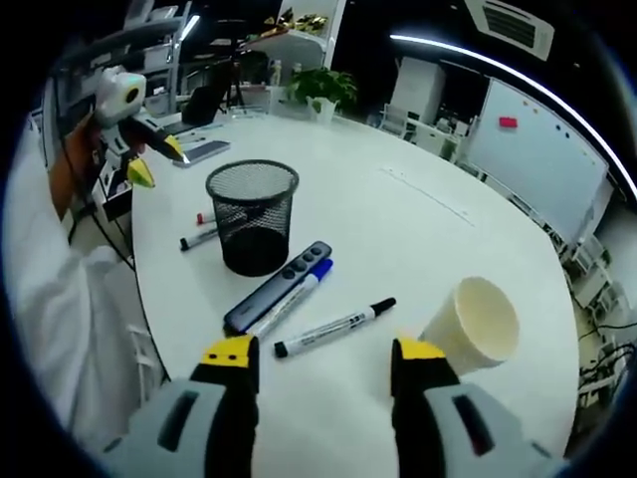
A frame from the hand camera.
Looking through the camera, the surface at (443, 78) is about 3777 millimetres away.
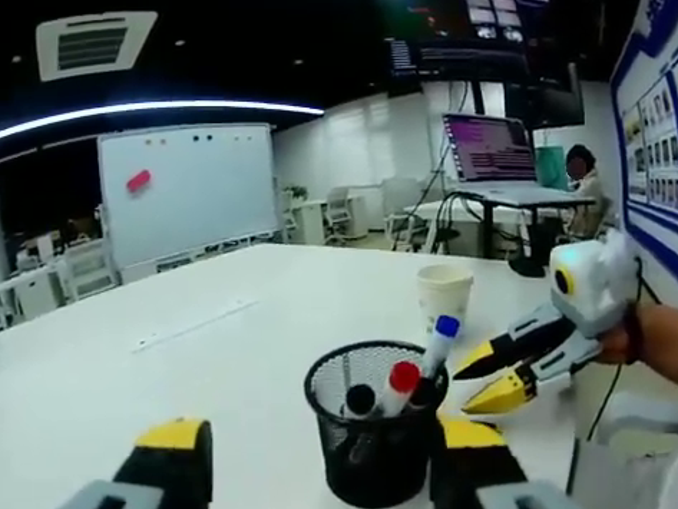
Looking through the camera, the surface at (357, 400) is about 129 millimetres away.
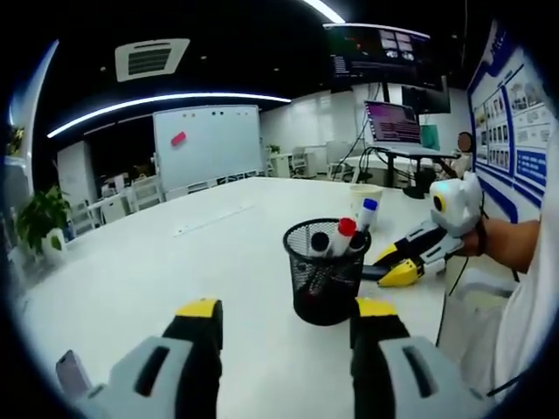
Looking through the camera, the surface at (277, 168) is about 4291 millimetres away.
